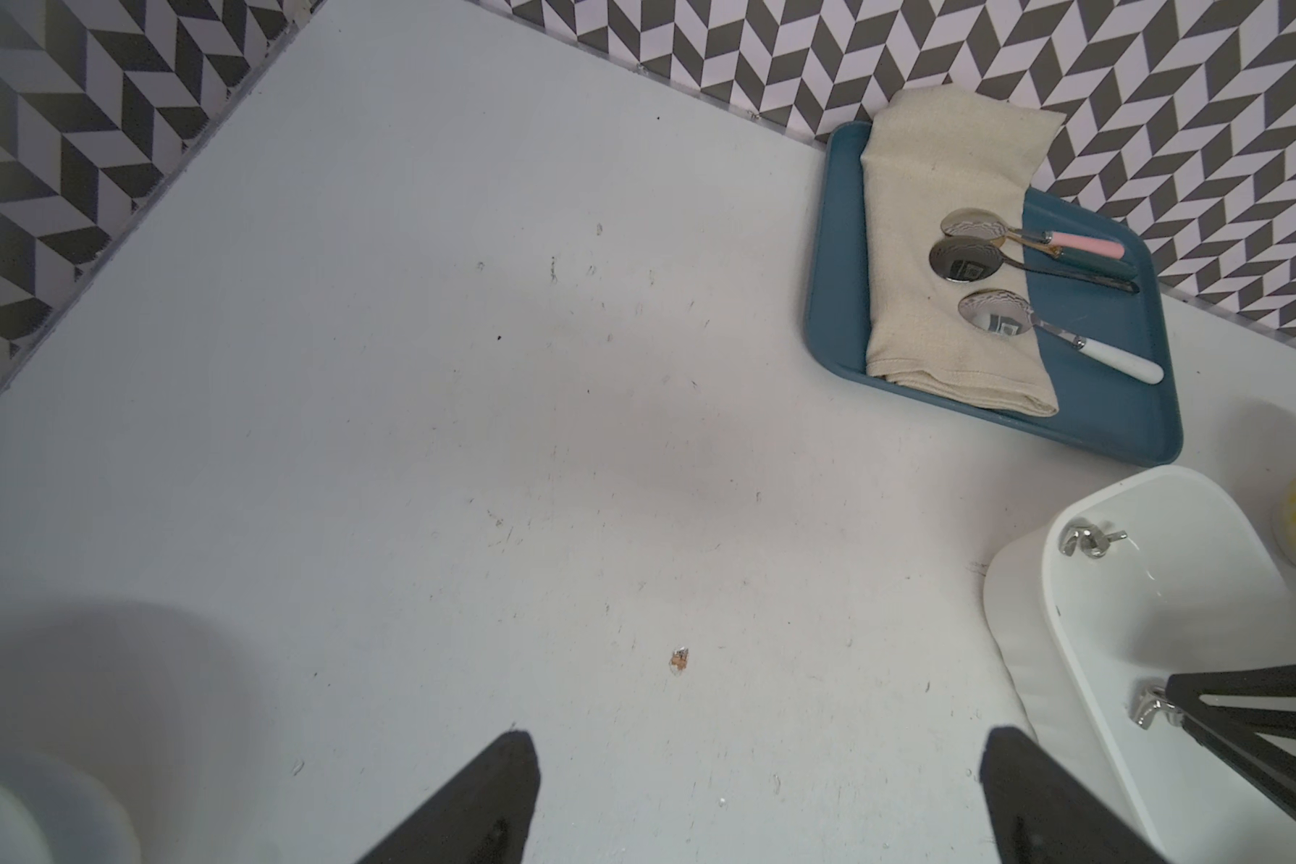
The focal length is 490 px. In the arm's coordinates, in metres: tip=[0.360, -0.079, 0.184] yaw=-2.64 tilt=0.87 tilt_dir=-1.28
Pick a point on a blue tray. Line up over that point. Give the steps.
Blue tray: pixel (1117, 418)
Spot straight below the gripper: (636, 681)
Gap right in the picture ~ 0.364 m
Gap up in the picture ~ 0.175 m
Picture right, in the arm's axes = (cos(yaw), sin(yaw)) = (cos(-2.64), sin(-2.64)) = (-0.877, -0.481)
Picture up, in the arm's axes = (-sin(yaw), cos(yaw)) = (0.481, -0.877)
Move = gap right * picture right + gap up * picture up = 0.364 * (-0.877, -0.481) + 0.175 * (0.481, -0.877) = (-0.235, -0.329) m
Target = tip + move = (0.360, -0.079) + (-0.235, -0.329) = (0.125, -0.408) m
Distance to move = sqrt((-0.235)**2 + (-0.329)**2) = 0.404 m
Lined up already (within 0.02 m)? 0.404 >= 0.02, so no
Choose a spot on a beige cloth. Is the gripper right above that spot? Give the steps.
Beige cloth: pixel (958, 149)
Spot straight below the gripper: (636, 681)
Gap right in the picture ~ 0.226 m
Gap up in the picture ~ 0.361 m
Picture right, in the arm's axes = (cos(yaw), sin(yaw)) = (cos(-2.64), sin(-2.64)) = (-0.877, -0.481)
Picture up, in the arm's axes = (-sin(yaw), cos(yaw)) = (0.481, -0.877)
Move = gap right * picture right + gap up * picture up = 0.226 * (-0.877, -0.481) + 0.361 * (0.481, -0.877) = (-0.025, -0.425) m
Target = tip + move = (0.360, -0.079) + (-0.025, -0.425) = (0.335, -0.504) m
Distance to move = sqrt((-0.025)**2 + (-0.425)**2) = 0.426 m
Lined up (within 0.02 m)? 0.426 >= 0.02, so no
